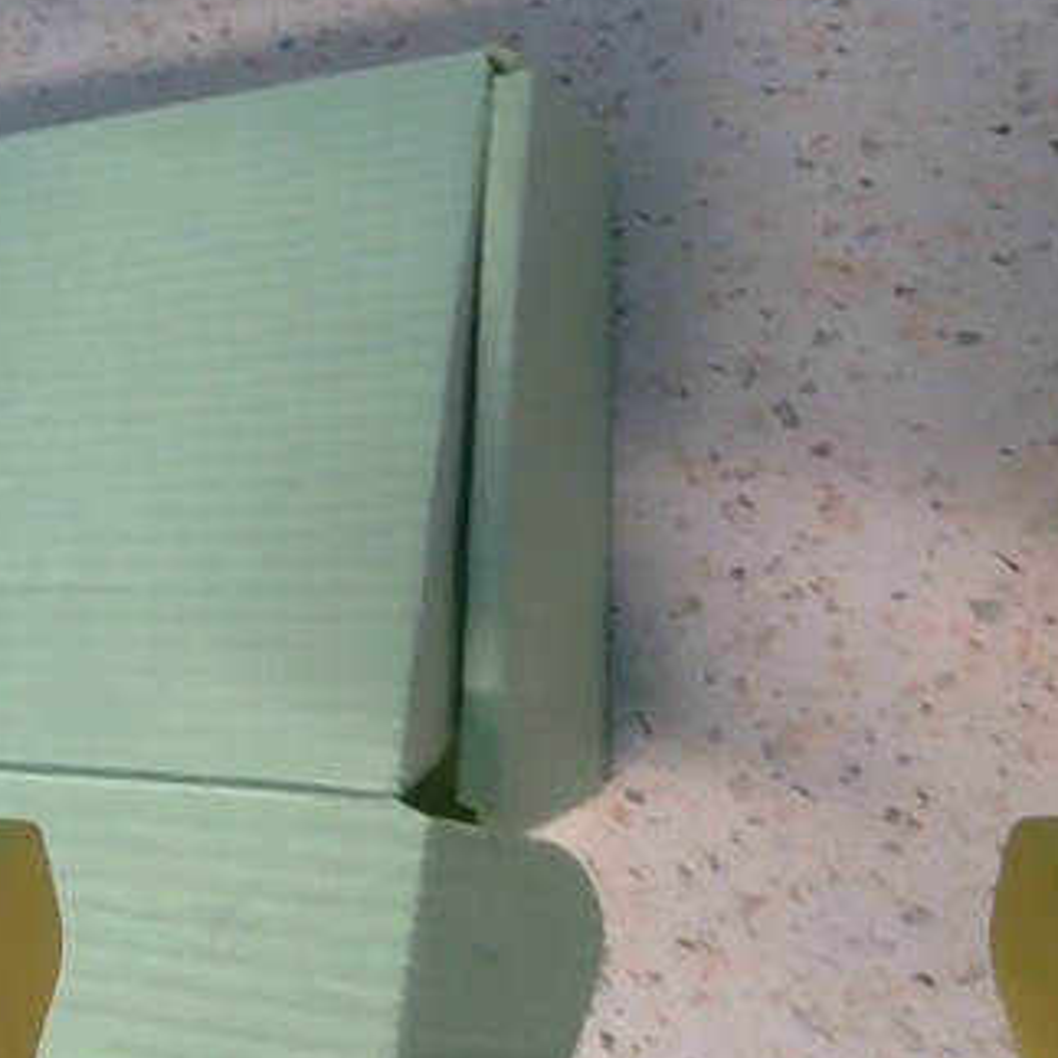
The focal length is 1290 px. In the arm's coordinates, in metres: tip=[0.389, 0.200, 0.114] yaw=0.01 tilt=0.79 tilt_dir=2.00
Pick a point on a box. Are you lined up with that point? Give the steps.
Box: at (103, 463)
Where the gripper would land, going straight down: (787, 803)
Error right in the picture ~ -0.085 m
Error up in the picture ~ 0.048 m
Picture right, in the arm's axes = (cos(yaw), sin(yaw)) = (cos(0.01), sin(0.01)) = (1.000, 0.010)
Picture up, in the arm's axes = (-sin(yaw), cos(yaw)) = (-0.010, 1.000)
Move = error right * picture right + error up * picture up = -0.085 * (1.000, 0.010) + 0.048 * (-0.010, 1.000) = (-0.085, 0.047) m
Goal = tip + move = (0.389, 0.200) + (-0.085, 0.047) = (0.304, 0.247) m
Distance to move = sqrt((-0.085)**2 + 0.047**2) = 0.097 m
Lined up (within 0.02 m)? 0.097 >= 0.02, so no
